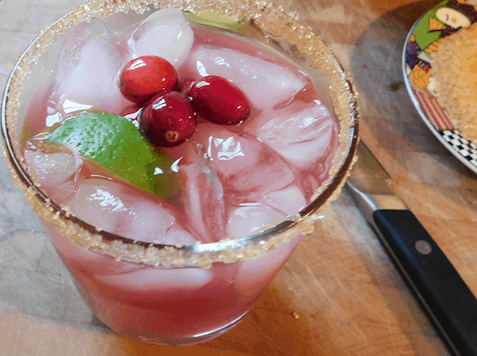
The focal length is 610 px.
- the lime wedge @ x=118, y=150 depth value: 15.9 cm
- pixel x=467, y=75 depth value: 26.0 cm
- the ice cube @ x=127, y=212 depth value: 15.3 cm
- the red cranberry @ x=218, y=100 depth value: 17.6 cm
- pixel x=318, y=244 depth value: 21.7 cm
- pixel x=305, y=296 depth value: 20.5 cm
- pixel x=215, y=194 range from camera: 16.4 cm
